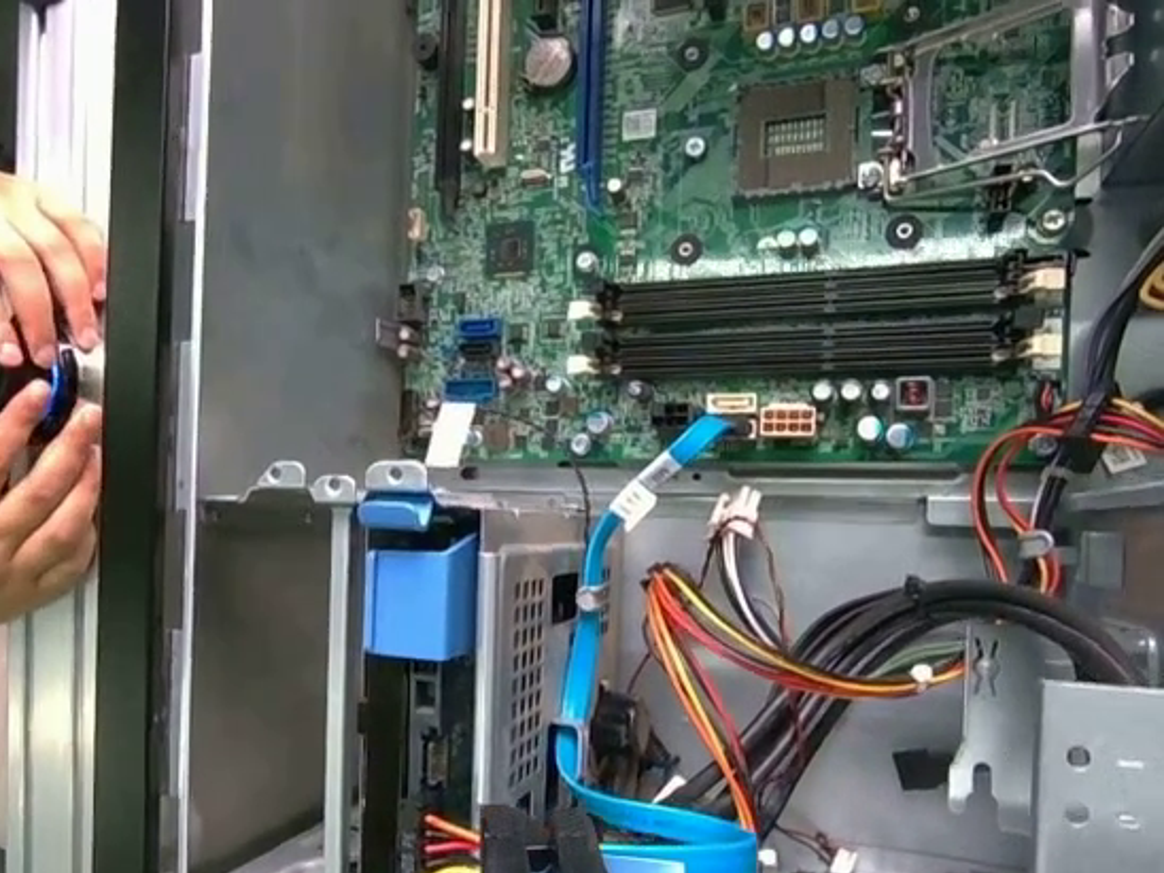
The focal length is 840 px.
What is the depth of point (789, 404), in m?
0.29
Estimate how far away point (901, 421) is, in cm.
28.8
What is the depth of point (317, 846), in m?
0.27
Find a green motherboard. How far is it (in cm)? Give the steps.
Pixel: (670, 234)
Opposite edges: (408, 232), (1069, 232)
Span in pixels = 1069 - 408 = 661 px
Real span ~ 24.0 cm
Depth = focal length * real span / span in pixels = 840 * 24.0 / 661 = 30.5 cm
